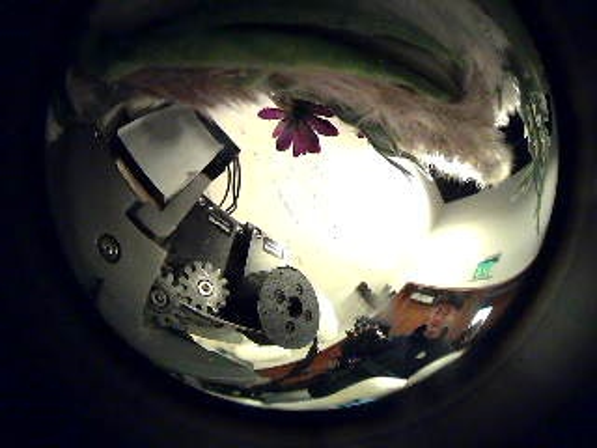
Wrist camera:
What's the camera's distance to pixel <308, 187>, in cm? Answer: 131.2 centimetres
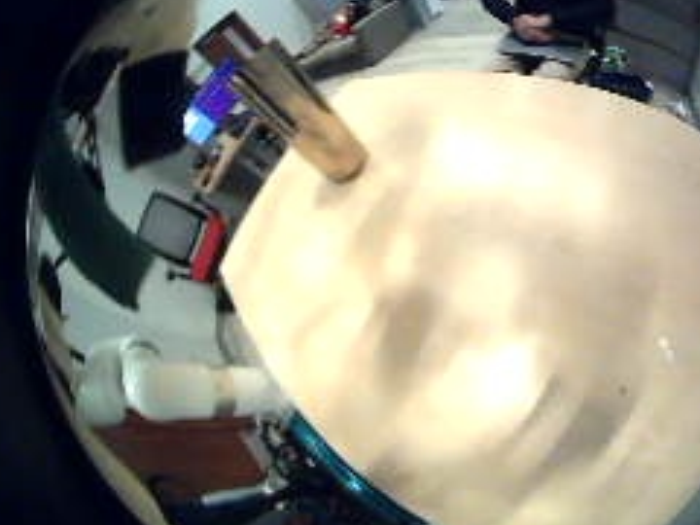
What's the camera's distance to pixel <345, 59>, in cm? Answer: 219.0 centimetres
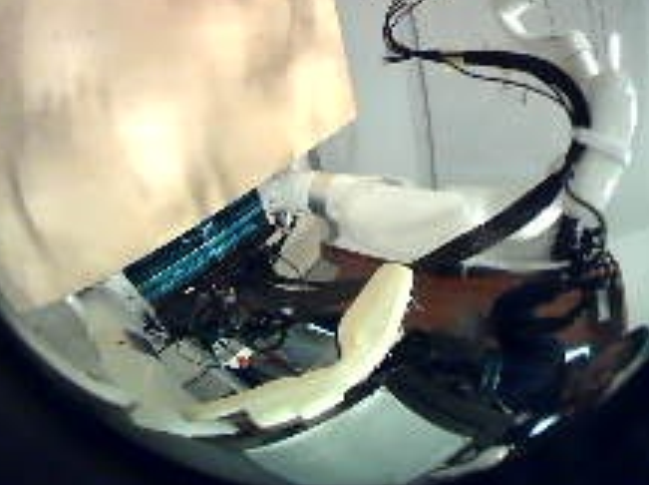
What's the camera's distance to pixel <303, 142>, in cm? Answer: 52.2 centimetres
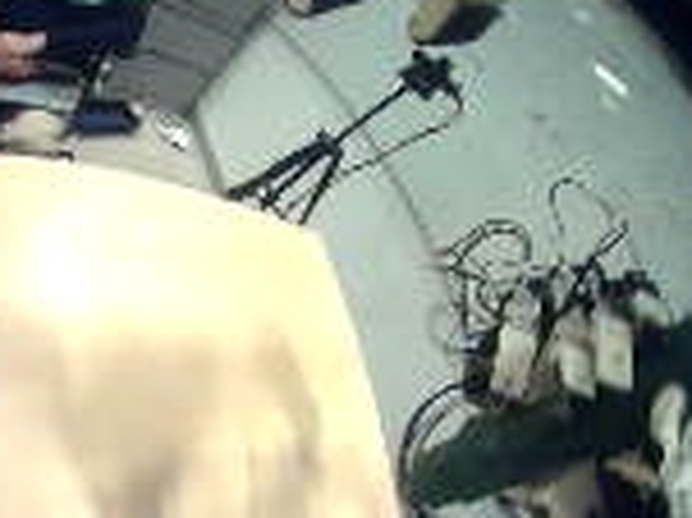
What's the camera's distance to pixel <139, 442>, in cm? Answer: 29.0 centimetres
